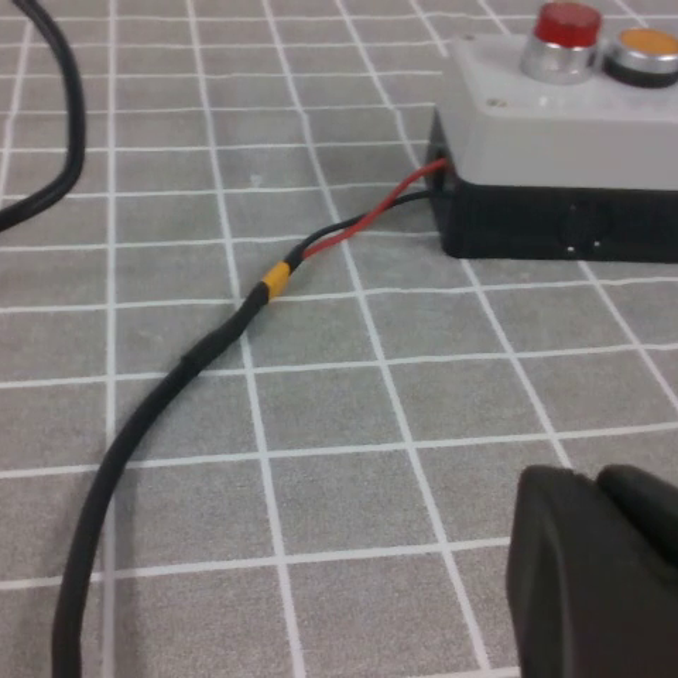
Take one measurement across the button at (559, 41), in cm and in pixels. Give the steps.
Physical size: about 2.4 cm
Edge pixels: (530, 37), (596, 48)
Size in the image = sqrt((596 - 530)^2 + (48 - 37)^2) = 67 px
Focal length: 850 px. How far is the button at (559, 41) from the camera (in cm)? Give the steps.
Depth = focal length * physical size / size in the image = 850 * 2.4 / 67 = 30.4 cm
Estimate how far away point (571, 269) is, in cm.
35.7
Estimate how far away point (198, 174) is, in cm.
40.5
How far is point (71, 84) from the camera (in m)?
0.342
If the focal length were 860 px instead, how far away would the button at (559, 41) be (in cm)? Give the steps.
Depth = focal length * physical size / size in the image = 860 * 2.4 / 67 = 30.8 cm
